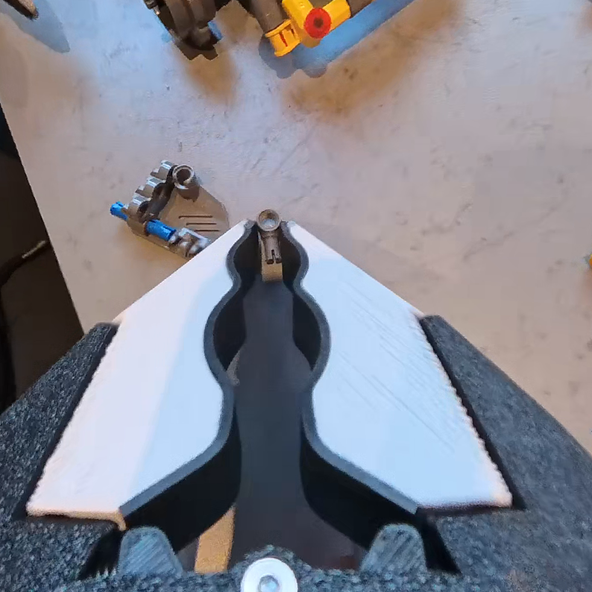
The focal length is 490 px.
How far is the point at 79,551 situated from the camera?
0.06m

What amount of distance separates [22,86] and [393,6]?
0.473ft

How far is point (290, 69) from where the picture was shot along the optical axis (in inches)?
6.67

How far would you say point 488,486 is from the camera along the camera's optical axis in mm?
69

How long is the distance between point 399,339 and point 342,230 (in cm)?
6.8

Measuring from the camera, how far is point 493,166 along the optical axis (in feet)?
0.50

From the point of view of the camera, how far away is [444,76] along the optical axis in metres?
0.16

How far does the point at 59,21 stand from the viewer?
0.614 feet

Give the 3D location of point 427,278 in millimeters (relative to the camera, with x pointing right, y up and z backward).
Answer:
(40, 5, -148)

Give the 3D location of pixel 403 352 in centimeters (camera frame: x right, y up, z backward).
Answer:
(2.0, -1.0, -9.0)

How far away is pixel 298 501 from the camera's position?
0.14 metres

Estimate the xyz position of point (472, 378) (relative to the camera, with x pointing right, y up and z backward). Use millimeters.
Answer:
(30, -14, -86)

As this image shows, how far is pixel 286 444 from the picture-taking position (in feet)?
0.47

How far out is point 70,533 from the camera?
0.06 meters
